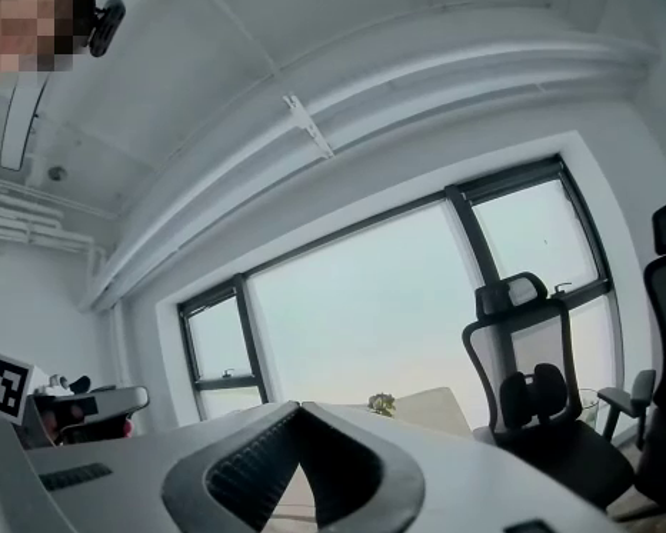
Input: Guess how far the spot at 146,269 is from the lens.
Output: 1.29 m
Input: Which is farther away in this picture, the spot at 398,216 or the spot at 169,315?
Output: the spot at 169,315
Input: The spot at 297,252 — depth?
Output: 1.49 m
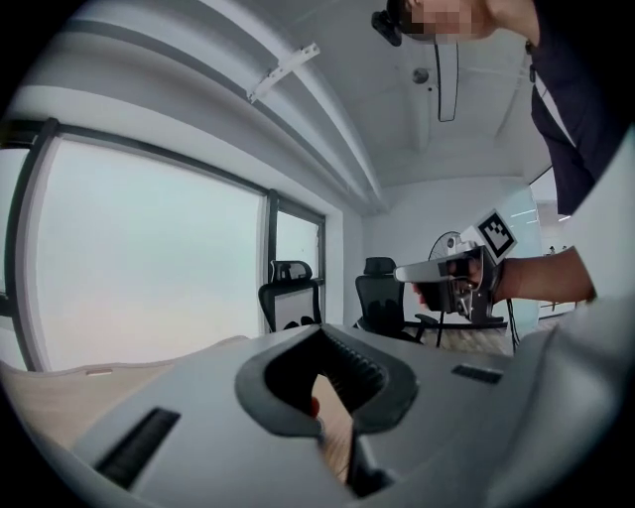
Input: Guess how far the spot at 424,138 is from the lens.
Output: 1.74 m
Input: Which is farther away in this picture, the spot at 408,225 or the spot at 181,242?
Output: the spot at 408,225
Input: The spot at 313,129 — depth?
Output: 0.77 m
